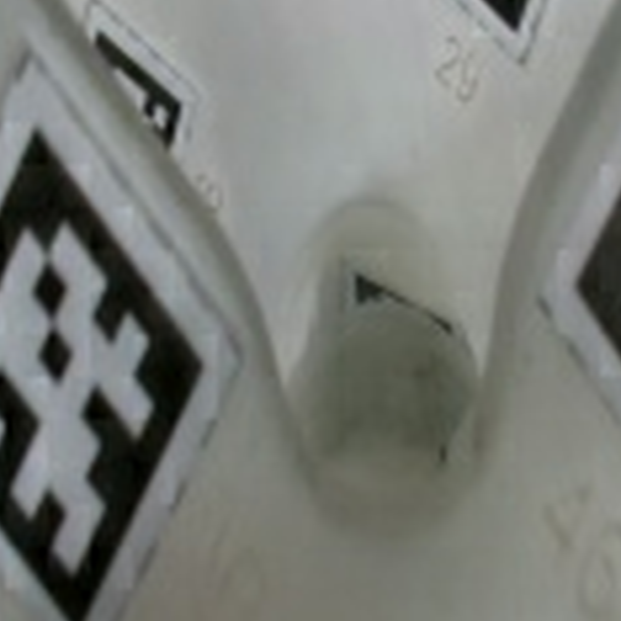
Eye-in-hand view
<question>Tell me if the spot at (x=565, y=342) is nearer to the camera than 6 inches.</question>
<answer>Yes</answer>
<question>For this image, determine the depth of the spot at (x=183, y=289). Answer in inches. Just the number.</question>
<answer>3.1</answer>
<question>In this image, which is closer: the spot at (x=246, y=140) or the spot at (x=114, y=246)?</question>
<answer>spot at (x=114, y=246)</answer>
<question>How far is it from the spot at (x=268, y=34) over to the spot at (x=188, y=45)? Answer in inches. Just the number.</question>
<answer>0.7</answer>
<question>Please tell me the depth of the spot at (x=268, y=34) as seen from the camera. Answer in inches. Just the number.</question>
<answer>7.5</answer>
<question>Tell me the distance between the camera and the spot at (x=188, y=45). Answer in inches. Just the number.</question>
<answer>7.5</answer>
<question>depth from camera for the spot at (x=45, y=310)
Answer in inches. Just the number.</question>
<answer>3.1</answer>
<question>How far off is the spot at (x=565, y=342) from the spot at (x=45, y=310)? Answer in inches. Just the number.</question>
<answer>1.9</answer>
